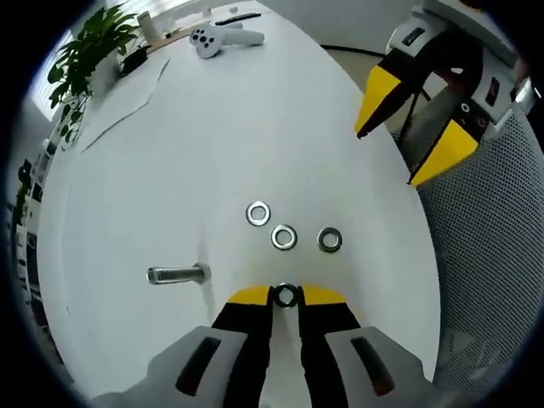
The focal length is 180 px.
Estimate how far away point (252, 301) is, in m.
0.085
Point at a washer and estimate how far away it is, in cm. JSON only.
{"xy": [284, 246], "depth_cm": 13.2}
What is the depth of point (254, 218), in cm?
14.0
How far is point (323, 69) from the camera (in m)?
0.202
